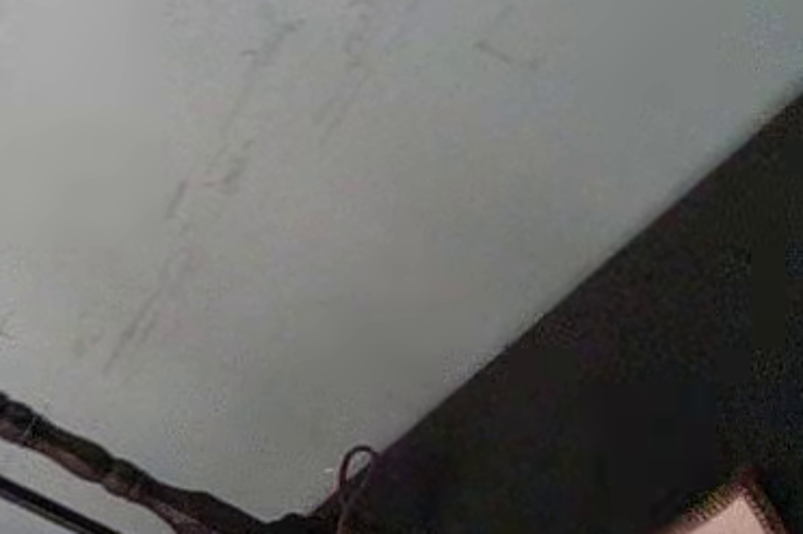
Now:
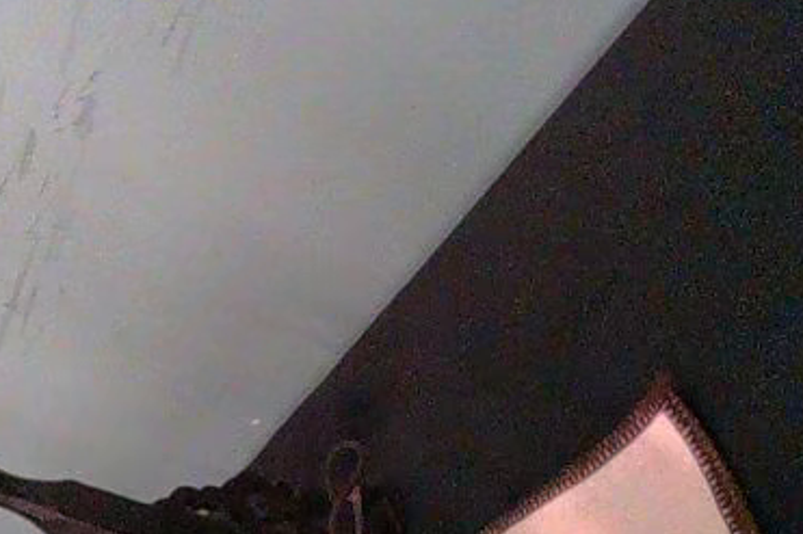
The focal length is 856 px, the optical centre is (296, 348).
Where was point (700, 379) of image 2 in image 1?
[776, 471]
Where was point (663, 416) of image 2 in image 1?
[741, 500]
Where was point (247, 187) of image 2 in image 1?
[363, 253]
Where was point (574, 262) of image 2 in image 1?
[662, 356]
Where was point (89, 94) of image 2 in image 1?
[240, 157]
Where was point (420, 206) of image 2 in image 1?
[516, 289]
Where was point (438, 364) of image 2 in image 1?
[520, 433]
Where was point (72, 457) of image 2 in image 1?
hidden
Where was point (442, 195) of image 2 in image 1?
[537, 282]
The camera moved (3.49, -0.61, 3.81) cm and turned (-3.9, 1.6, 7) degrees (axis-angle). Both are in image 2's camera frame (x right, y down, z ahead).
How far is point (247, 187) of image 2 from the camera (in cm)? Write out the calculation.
Same point in image 1: (363, 253)
Lens distortion: small
Without the rotation = (363, 253) rotated by (3.9, -1.6, -7) degrees = (324, 188)
Disparity in x = 324 − 247 = 77 px
Pixels from centre = 324 − 296 = 28 px
Depth = (focal length × move right − pixels from centre × move ahead) / disparity = (856 × 3.49 − 28 × 3.81) / 77 = (2987.44 − 106.68) / 77 = 2880.76 / 77 = 37.4 cm
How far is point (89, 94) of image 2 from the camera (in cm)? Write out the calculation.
Same point in image 1: (240, 157)
Lens distortion: small
Without the rotation = (240, 157) rotated by (3.9, -1.6, -7) degrees = (188, 104)
Disparity in x = 188 − 89 = 99 px
Pixels from centre = 188 − 296 = -108 px
Depth = (focal length × move right − pixels from centre × move ahead) / disparity = (856 × 3.49 − (-108) × 3.81) / 99 = (2987.44 − (-411.48)) / 99 = 3398.92 / 99 = 34.3 cm
